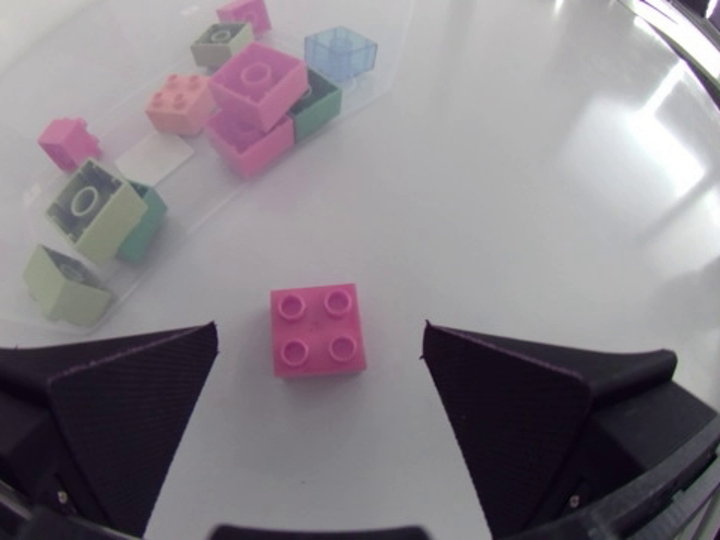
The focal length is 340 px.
Question: Tell me the width of the loose brick in the real world. [centimeters]
Answer: about 3.1 centimetres

Question: Say the depth of the loose brick. [centimeters]
Answer: about 11.4 centimetres

